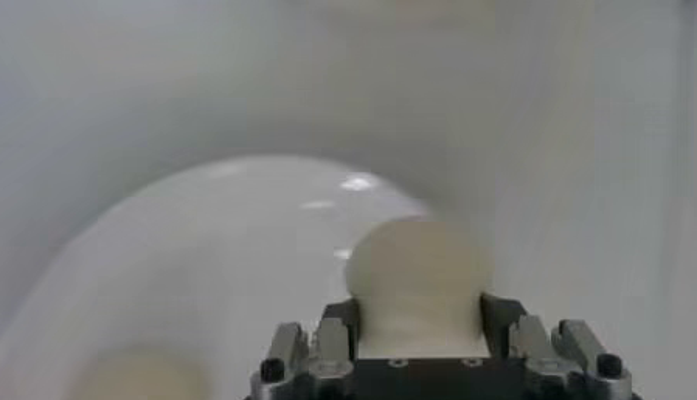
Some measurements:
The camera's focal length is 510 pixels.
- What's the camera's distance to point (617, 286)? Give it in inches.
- 16.9 inches
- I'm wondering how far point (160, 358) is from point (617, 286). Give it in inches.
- 14.4 inches
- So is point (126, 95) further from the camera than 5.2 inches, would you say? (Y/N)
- Y
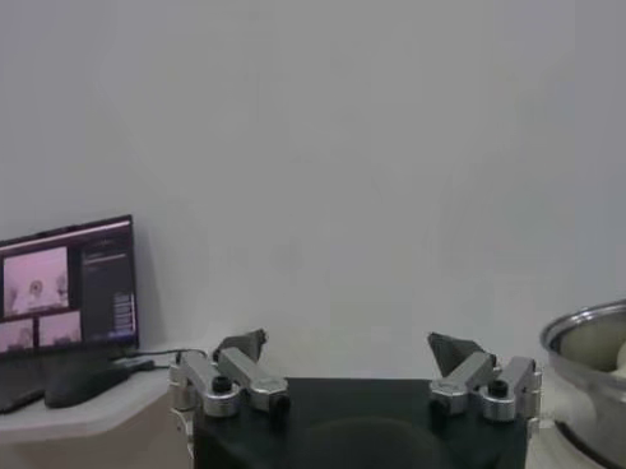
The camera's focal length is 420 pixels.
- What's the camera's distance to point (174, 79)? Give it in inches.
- 32.8 inches
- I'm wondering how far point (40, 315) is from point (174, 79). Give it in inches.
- 21.0 inches
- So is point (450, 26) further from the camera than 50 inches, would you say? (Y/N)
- N
